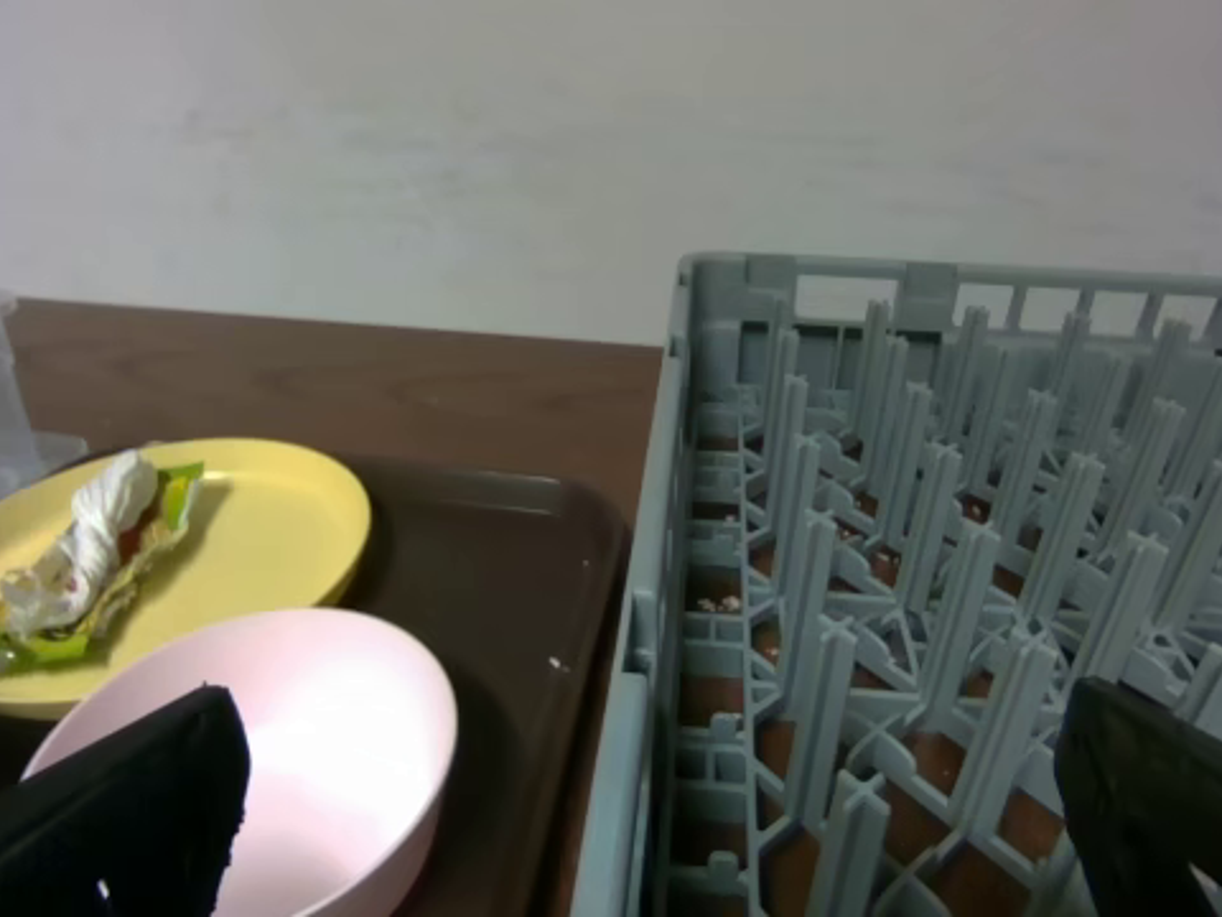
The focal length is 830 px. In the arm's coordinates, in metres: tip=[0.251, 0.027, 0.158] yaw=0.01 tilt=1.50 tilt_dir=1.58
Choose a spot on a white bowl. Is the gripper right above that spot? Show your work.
White bowl: pixel (273, 750)
Spot straight below the gripper: below the picture
Error right in the picture: about -0.123 m
Error up in the picture: about 0.129 m
Picture right, in the arm's axes = (cos(yaw), sin(yaw)) = (cos(0.01), sin(0.01)) = (1.000, 0.010)
Picture up, in the arm's axes = (-sin(yaw), cos(yaw)) = (-0.010, 1.000)
Move = error right * picture right + error up * picture up = -0.123 * (1.000, 0.010) + 0.129 * (-0.010, 1.000) = (-0.124, 0.128) m
Goal = tip + move = (0.251, 0.027) + (-0.124, 0.128) = (0.127, 0.155) m
Distance to move = sqrt((-0.124)^2 + 0.128^2) = 0.178 m
Lined up (within 0.02 m)? 0.178 >= 0.02, so no
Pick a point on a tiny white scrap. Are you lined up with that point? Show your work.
Tiny white scrap: pixel (558, 666)
Spot straight below the gripper: below the picture
Error right in the picture: about -0.032 m
Error up in the picture: about 0.185 m
Picture right, in the arm's axes = (cos(yaw), sin(yaw)) = (cos(0.01), sin(0.01)) = (1.000, 0.010)
Picture up, in the arm's axes = (-sin(yaw), cos(yaw)) = (-0.010, 1.000)
Move = error right * picture right + error up * picture up = -0.032 * (1.000, 0.010) + 0.185 * (-0.010, 1.000) = (-0.034, 0.185) m
Goal = tip + move = (0.251, 0.027) + (-0.034, 0.185) = (0.217, 0.212) m
Distance to move = sqrt((-0.034)^2 + 0.185^2) = 0.188 m
Lined up (within 0.02 m)? 0.188 >= 0.02, so no
